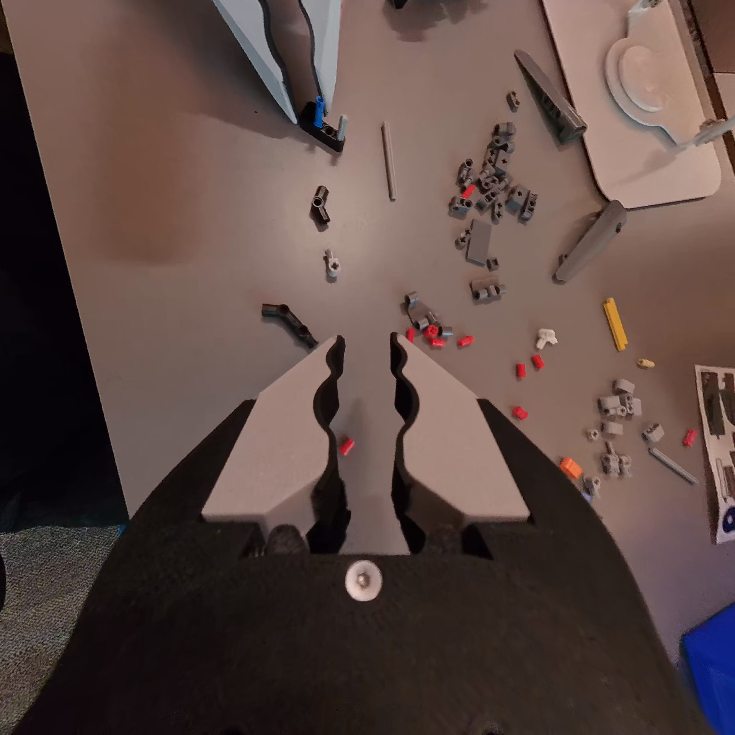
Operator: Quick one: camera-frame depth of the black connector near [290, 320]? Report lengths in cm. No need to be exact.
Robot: 18 centimeters.
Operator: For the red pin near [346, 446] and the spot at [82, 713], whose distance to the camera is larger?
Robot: The red pin near [346, 446].
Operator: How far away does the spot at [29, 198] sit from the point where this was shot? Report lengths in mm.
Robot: 180 millimeters.
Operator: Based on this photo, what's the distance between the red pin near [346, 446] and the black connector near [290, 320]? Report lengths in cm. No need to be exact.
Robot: 8 centimeters.
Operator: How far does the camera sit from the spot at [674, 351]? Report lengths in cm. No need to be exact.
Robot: 27 centimeters.
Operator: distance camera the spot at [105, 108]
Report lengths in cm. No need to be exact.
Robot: 17 centimeters.
